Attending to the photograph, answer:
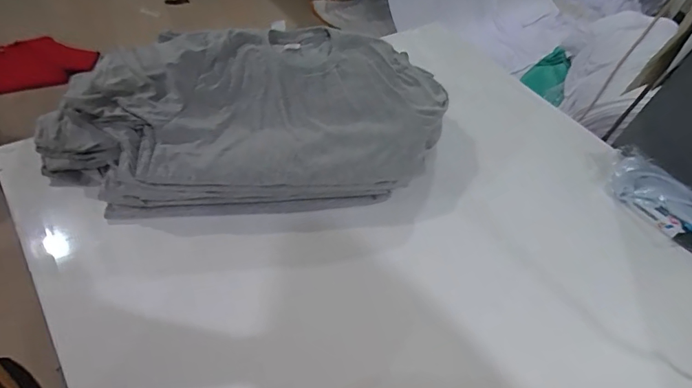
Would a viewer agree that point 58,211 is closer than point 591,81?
Yes

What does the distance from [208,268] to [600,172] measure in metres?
0.877

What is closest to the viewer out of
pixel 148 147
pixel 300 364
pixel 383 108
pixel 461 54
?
pixel 300 364

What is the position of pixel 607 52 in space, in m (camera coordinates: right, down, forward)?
(1.136, -0.617, 1.812)

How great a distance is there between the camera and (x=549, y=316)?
789 millimetres

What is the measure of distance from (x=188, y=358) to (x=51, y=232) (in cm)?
33.9

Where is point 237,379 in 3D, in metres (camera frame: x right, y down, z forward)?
(-0.157, 0.270, 0.616)

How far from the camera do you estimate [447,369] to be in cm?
71.5

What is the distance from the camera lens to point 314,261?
0.753 meters

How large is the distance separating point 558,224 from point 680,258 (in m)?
0.252

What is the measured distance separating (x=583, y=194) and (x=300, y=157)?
63.7 centimetres

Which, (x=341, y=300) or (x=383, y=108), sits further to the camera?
(x=383, y=108)

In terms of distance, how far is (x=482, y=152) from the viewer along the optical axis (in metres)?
1.006

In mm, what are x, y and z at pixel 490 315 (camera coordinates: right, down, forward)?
(268, 226, 780)

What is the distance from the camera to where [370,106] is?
2.665 feet

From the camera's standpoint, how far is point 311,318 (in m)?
0.689

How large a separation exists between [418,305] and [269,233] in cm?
30.2

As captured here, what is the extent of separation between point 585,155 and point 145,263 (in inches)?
38.28

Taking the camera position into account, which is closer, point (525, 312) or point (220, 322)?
point (220, 322)

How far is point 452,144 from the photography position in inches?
40.07

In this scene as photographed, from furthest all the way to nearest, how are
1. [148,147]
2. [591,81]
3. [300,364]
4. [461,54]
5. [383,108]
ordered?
[591,81] > [461,54] > [383,108] > [148,147] > [300,364]

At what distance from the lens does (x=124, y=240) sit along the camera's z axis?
725 millimetres

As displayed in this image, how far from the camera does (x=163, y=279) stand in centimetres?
69.6
